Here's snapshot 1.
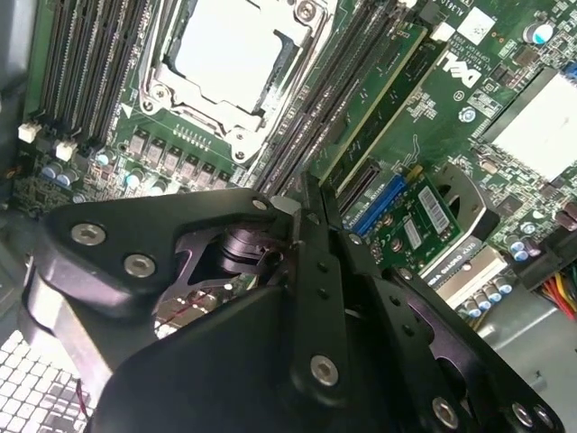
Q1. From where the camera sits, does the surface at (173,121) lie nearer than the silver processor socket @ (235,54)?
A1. No

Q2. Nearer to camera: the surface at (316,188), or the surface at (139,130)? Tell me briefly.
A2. Should be the surface at (316,188).

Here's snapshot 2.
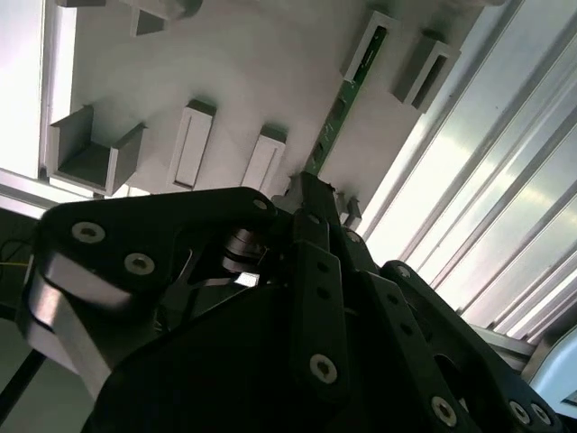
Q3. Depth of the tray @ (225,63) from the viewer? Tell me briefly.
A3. The camera is 208 millimetres from the tray @ (225,63).

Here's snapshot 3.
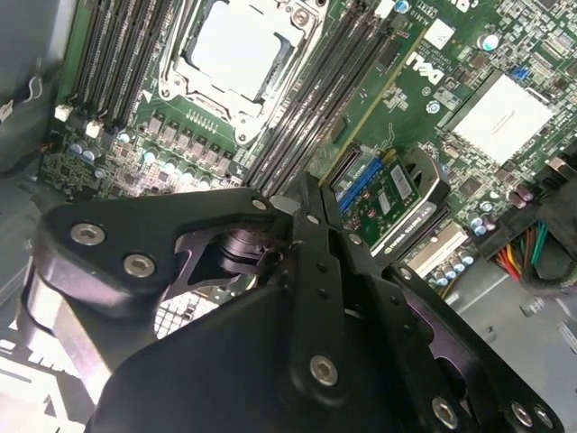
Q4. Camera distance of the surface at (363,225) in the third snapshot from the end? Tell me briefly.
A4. Roughly 215 millimetres from the viewpoint.

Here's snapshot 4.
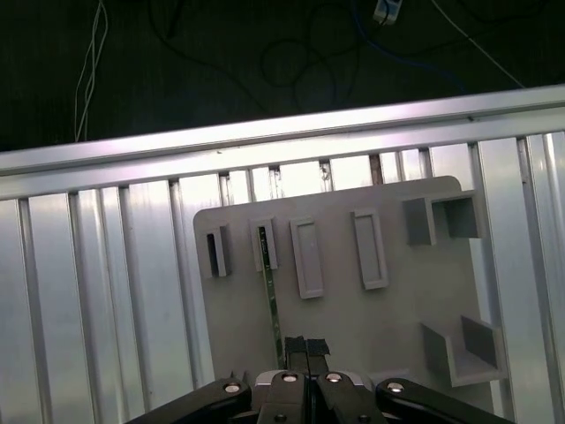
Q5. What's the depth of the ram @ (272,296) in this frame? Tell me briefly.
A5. Approximately 257 millimetres.

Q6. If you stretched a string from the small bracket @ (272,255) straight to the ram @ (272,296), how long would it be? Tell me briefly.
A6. The distance is about 34 millimetres.

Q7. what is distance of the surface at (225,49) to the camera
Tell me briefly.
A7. Roughly 1114 millimetres.

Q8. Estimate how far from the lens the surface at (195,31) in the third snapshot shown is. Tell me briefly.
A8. The depth is 203 millimetres.

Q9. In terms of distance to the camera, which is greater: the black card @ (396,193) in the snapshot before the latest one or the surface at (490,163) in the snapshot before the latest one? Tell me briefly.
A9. That's the surface at (490,163) in the snapshot before the latest one.

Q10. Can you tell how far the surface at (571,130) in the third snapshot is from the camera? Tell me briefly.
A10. 226 millimetres.

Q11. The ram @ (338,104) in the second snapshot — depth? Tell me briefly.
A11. I'd estimate 213 millimetres.

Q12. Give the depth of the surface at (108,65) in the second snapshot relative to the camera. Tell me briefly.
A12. Roughly 210 millimetres from the viewpoint.

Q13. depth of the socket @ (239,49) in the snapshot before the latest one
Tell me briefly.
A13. Roughly 205 millimetres from the viewpoint.

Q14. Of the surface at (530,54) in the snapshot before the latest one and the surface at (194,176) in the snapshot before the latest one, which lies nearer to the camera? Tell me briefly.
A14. That would be the surface at (530,54) in the snapshot before the latest one.

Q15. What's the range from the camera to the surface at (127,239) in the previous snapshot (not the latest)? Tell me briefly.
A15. About 76 millimetres from the camera.

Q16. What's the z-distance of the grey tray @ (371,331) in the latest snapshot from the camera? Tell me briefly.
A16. Depth: 264 millimetres.

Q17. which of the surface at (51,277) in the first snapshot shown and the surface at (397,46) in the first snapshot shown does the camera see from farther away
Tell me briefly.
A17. It's the surface at (397,46) in the first snapshot shown.

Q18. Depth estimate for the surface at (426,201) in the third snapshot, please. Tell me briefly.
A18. Its depth is about 182 millimetres.

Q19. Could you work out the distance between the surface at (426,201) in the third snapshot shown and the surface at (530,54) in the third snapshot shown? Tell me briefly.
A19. Roughly 112 millimetres in a straight line.

